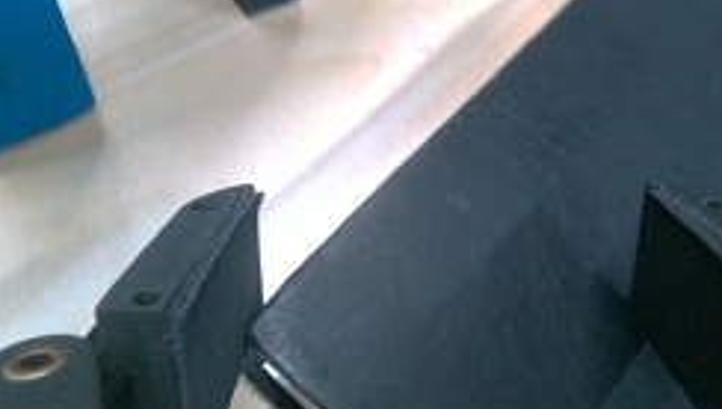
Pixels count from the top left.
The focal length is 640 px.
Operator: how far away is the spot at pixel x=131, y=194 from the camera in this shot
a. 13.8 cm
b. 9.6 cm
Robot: a. 13.8 cm
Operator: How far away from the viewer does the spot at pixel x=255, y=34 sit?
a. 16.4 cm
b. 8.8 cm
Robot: a. 16.4 cm
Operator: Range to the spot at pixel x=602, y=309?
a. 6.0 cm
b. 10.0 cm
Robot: b. 10.0 cm
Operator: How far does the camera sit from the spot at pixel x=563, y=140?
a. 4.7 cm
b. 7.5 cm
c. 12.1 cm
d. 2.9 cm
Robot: c. 12.1 cm
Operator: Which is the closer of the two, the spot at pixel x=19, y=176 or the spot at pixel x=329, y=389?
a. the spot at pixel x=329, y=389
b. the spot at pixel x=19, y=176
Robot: a. the spot at pixel x=329, y=389
